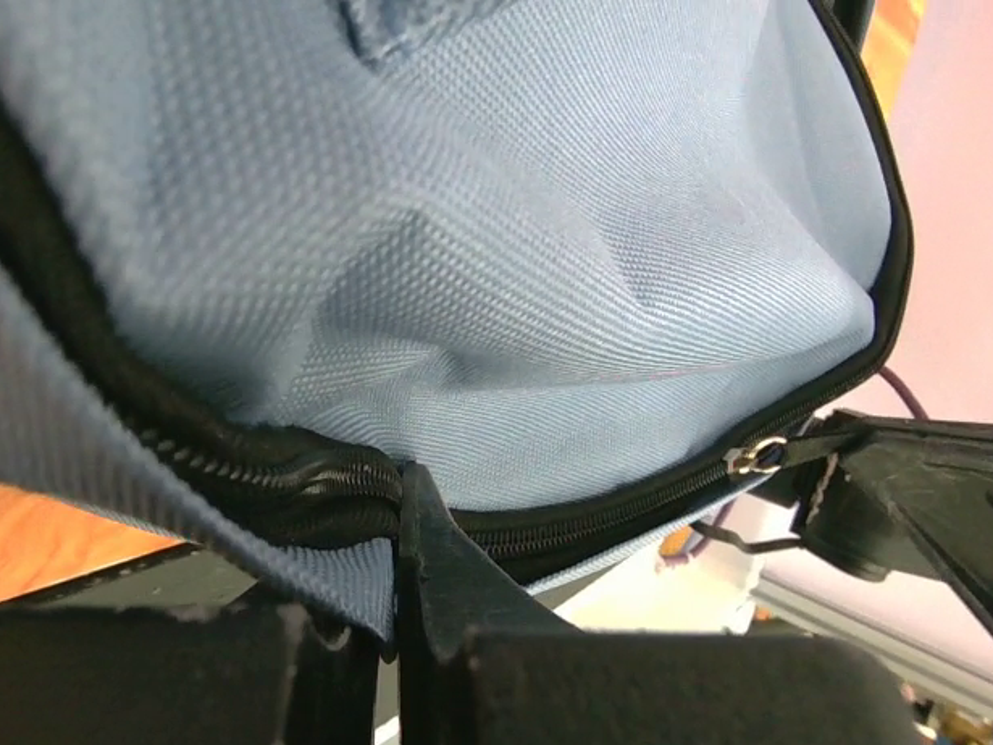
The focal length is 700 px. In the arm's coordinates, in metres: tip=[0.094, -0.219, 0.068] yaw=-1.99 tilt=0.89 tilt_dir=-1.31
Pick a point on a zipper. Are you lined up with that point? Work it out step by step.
Zipper: pixel (233, 469)
Going straight down, the gripper lands at: (227, 393)
Gap right in the picture: about -0.054 m
Gap up in the picture: about 0.032 m (measured parallel to the ground, though from here the point appears below the landing spot)
Picture right, in the arm's axes = (cos(yaw), sin(yaw)) = (cos(-1.99), sin(-1.99)) = (-0.407, -0.913)
Picture up, in the arm's axes = (-sin(yaw), cos(yaw)) = (0.913, -0.407)
Move = gap right * picture right + gap up * picture up = -0.054 * (-0.407, -0.913) + 0.032 * (0.913, -0.407) = (0.051, 0.036) m
Target = tip + move = (0.094, -0.219) + (0.051, 0.036) = (0.145, -0.183) m
Distance to move = sqrt(0.051^2 + 0.036^2) = 0.062 m
Lined up (within 0.02 m)? 0.062 >= 0.02, so no
